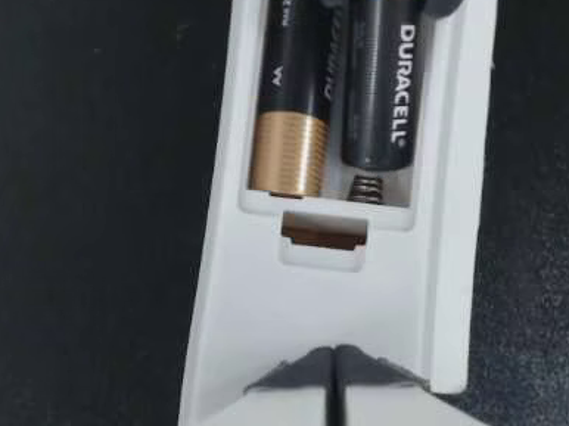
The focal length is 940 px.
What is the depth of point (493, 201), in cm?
20.6
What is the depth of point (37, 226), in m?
0.201
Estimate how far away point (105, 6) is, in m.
0.205
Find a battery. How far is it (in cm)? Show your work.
Pixel: (299, 47)
Edges: (259, 83), (334, 91)
Size in pixels = sqrt((334 - 259)**2 + (91 - 83)**2) = 75 px
Real size ~ 1.5 cm
Distance from the camera = focal length * real size / size in pixels = 940 * 1.5 / 75 = 18.8 cm
